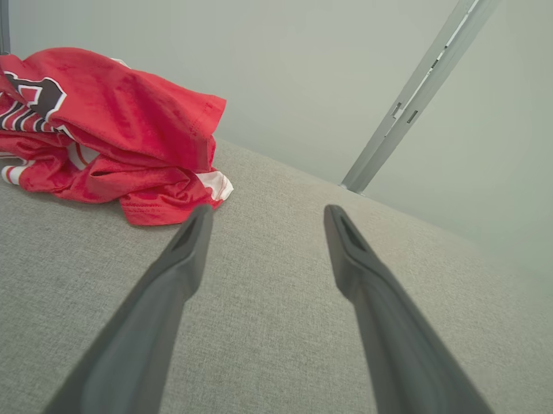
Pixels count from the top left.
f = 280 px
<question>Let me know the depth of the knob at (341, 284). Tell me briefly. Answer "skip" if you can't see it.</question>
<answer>skip</answer>
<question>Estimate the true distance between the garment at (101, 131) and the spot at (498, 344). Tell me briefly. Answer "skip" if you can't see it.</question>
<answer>The garment at (101, 131) and the spot at (498, 344) sit about 472 millimetres from each other.</answer>
